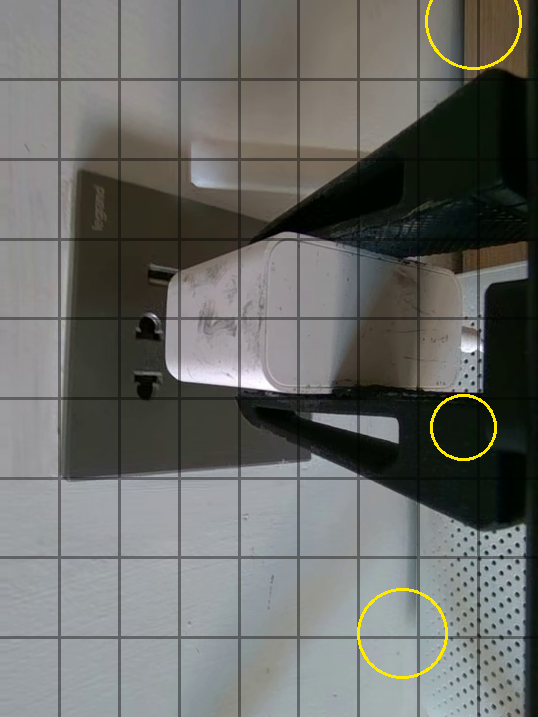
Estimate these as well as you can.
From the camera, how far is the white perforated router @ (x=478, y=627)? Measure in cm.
about 19.8 cm
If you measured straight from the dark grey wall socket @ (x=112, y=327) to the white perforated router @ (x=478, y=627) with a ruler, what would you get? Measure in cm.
about 18.9 cm
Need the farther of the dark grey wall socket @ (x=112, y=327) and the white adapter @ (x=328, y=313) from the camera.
the dark grey wall socket
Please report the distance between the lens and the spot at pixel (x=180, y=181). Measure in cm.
about 17.1 cm
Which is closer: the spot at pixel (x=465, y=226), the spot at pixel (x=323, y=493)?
the spot at pixel (x=465, y=226)
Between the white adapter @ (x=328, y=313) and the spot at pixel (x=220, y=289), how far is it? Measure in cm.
about 2.4 cm
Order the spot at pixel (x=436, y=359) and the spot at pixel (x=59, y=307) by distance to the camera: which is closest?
the spot at pixel (x=436, y=359)
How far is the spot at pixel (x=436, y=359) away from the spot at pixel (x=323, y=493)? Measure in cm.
about 10.6 cm
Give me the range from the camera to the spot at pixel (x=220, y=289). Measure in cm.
about 10.5 cm
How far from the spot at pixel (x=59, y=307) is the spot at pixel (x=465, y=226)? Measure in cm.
about 11.5 cm
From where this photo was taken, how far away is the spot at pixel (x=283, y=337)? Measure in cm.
about 9.3 cm
